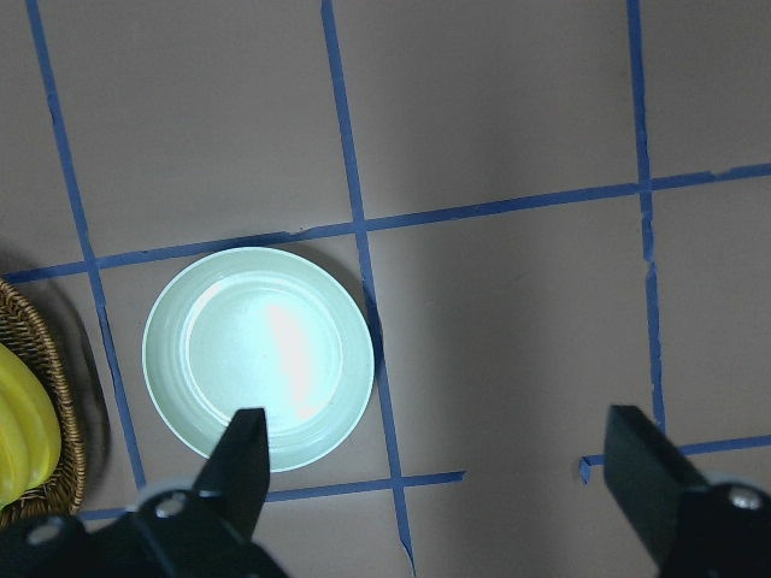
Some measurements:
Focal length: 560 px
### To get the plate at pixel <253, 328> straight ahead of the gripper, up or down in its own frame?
It's down in the gripper's frame.

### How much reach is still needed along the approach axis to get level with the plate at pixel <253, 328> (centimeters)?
About 31.5 centimeters along the axis.

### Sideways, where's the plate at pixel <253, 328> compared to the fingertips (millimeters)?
Probably 140 millimeters to the left.

